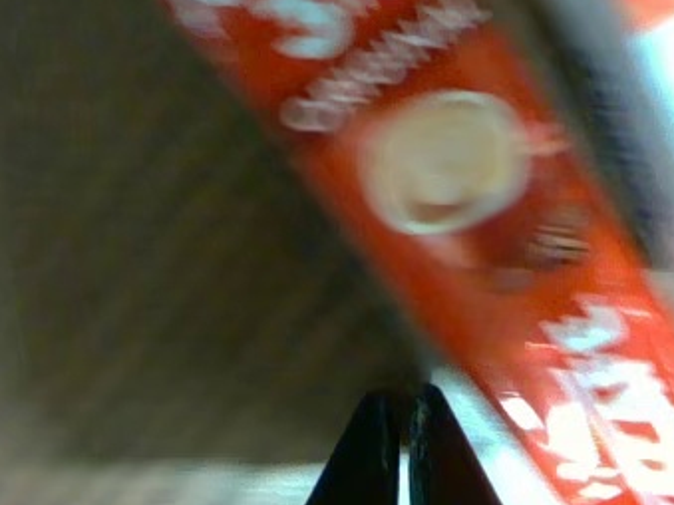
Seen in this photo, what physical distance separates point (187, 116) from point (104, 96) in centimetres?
1.1

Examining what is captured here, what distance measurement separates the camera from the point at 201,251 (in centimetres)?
9.2

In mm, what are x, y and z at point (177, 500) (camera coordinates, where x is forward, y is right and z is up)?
(104, -24, -38)

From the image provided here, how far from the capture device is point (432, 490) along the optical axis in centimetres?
6.6

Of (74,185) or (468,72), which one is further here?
(74,185)

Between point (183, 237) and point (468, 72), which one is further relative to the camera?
point (183, 237)

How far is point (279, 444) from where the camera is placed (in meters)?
0.101

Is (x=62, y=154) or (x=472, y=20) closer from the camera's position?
(x=472, y=20)

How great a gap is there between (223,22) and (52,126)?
0.107 ft

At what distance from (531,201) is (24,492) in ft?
0.286

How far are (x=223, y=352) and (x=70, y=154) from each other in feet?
0.114

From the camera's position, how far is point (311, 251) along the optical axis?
9.2 cm

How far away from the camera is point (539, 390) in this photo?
0.079 meters

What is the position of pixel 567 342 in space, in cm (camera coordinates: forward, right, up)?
(7.7, 2.8, -1.1)

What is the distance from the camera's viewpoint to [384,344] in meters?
0.095

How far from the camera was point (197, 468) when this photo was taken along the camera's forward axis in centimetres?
10.2

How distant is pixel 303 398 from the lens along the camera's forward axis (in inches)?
3.87

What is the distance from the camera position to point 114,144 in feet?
0.290

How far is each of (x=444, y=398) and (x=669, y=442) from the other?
0.096ft

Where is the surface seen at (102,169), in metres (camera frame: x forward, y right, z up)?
(0.089, -0.031, 0.011)
